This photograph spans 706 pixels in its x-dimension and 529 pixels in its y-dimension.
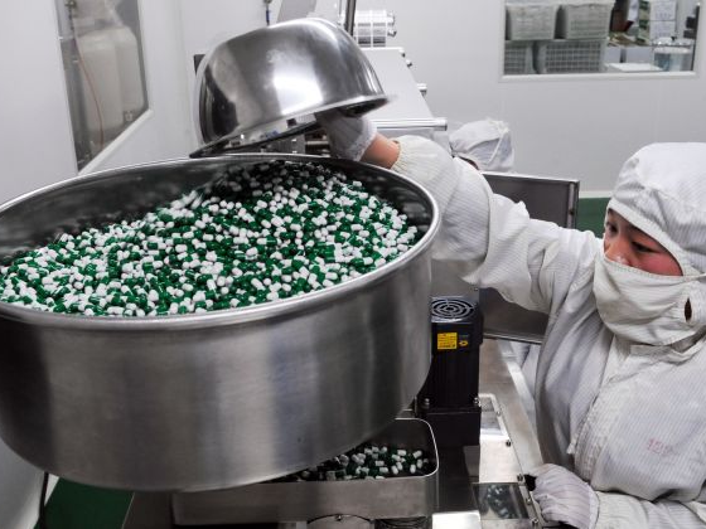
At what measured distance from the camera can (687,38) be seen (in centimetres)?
436

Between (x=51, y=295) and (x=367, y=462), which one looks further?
(x=367, y=462)

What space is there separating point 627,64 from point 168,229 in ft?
13.9

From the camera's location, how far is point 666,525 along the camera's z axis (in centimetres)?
116

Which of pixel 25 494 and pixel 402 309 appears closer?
pixel 402 309

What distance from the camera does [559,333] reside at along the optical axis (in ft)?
4.48

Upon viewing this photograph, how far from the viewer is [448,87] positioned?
4.33 metres

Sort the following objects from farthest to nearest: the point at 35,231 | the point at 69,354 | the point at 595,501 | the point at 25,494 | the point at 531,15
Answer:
the point at 531,15, the point at 25,494, the point at 595,501, the point at 35,231, the point at 69,354

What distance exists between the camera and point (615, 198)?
1.21m

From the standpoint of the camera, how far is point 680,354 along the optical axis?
1.20 m

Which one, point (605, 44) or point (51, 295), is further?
point (605, 44)

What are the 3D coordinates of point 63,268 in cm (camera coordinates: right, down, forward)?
(-31, 0, 80)

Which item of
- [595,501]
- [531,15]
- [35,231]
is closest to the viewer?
[35,231]

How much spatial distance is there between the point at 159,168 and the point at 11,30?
1.10 m

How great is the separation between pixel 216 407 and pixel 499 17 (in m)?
4.04

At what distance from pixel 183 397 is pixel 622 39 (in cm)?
451

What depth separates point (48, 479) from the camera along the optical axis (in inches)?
77.2

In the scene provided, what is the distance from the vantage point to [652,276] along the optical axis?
44.9 inches

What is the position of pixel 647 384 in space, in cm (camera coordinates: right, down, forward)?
(49, 20, 121)

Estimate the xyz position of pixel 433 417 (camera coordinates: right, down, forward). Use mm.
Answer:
(122, 234, 1126)

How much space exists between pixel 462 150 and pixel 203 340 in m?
2.09

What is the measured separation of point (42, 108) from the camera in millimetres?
1947

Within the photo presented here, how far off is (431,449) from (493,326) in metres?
0.63
